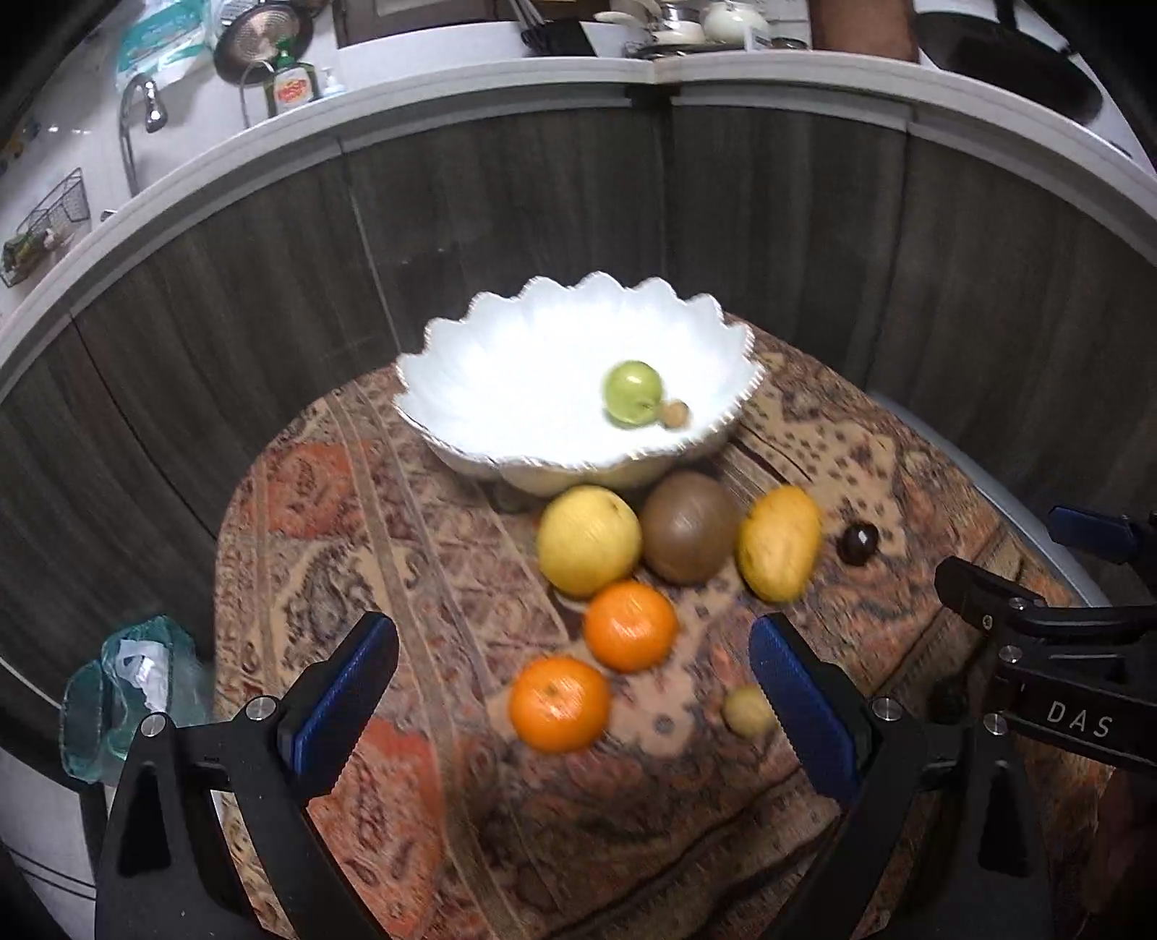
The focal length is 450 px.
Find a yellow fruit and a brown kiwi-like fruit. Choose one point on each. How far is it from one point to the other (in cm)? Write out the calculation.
Yellow fruit: at (588, 533), depth ≈ 22.1 cm
Brown kiwi-like fruit: at (688, 517), depth ≈ 23.3 cm
Offset across the image ≈ 5.5 cm
Depth offset = 23.3 - 22.1 = 1.2 cm
Total distance = √(offset across the image² + depth offset²) = √(5.5² + 1.2²) = 5.6 cm
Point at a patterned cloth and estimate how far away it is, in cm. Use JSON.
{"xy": [672, 830], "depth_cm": 15.5}
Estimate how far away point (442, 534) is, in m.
0.295
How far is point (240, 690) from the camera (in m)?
0.210
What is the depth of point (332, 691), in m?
0.072
